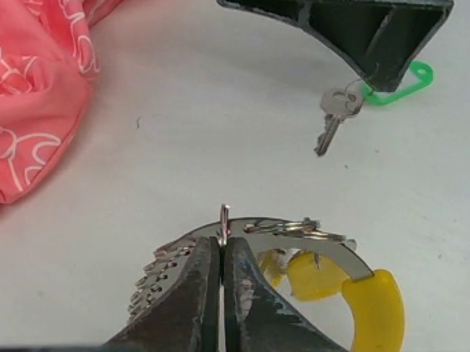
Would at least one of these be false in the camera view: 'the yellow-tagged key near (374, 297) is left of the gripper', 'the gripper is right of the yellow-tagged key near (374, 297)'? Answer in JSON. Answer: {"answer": "yes"}
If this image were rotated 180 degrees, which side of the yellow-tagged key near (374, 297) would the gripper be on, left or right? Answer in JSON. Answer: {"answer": "right"}
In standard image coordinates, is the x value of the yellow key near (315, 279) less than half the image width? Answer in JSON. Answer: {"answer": "no"}
